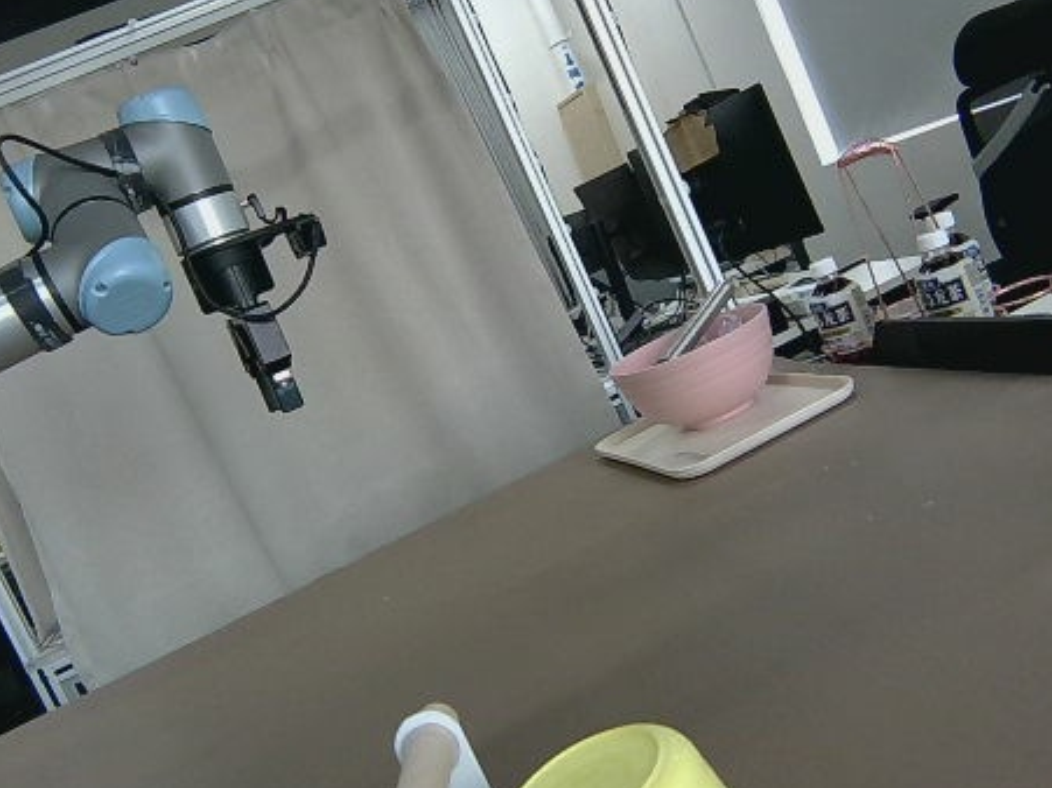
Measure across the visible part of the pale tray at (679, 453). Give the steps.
Physical size ≈ 25.0 cm
Edge pixels: (627, 463), (851, 384)
Apparent size = √((851 − 627)² + (463 − 384)²) = 238 px
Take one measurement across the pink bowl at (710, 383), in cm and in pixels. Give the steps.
Physical size ≈ 16.4 cm
Edge pixels: (633, 400), (771, 350)
Apparent size = √((771 − 633)² + (400 − 350)²) = 147 px
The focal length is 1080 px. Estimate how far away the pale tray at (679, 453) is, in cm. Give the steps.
Distance from the camera = focal length × physical size ÷ apparent size = 1080 × 25.0 ÷ 238 = 113.4 cm
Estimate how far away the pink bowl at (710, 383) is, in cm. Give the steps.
Distance from the camera = focal length × physical size ÷ apparent size = 1080 × 16.4 ÷ 147 = 120.5 cm
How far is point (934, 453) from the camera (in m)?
0.845
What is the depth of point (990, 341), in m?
0.974
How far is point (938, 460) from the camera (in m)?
0.830
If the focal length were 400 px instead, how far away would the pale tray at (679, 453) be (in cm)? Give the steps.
Distance from the camera = focal length × physical size ÷ apparent size = 400 × 25.0 ÷ 238 = 42.0 cm
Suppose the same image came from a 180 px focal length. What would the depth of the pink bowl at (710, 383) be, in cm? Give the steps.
Distance from the camera = focal length × physical size ÷ apparent size = 180 × 16.4 ÷ 147 = 20.1 cm
